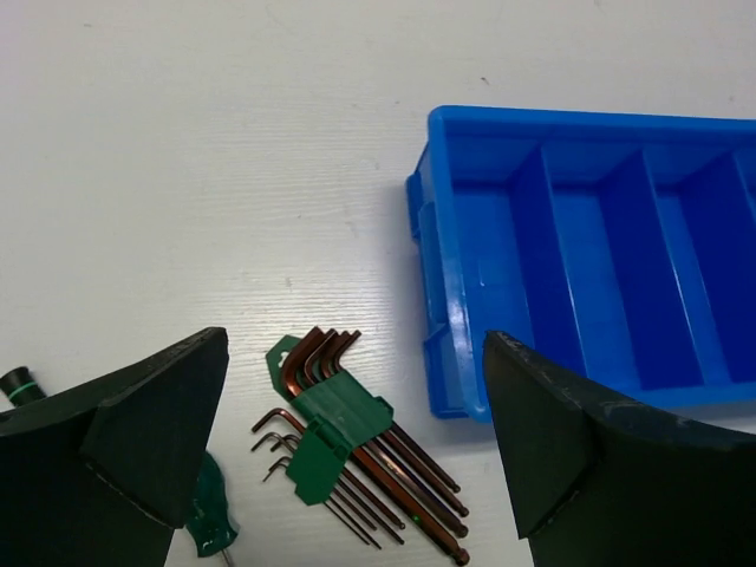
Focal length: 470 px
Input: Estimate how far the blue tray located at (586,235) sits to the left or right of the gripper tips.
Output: Right by 18.2 cm.
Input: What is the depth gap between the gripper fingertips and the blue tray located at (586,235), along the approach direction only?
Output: Approx. 19.2 cm.
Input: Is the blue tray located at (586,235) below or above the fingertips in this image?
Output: Above.
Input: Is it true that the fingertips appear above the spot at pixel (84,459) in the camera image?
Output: Yes.
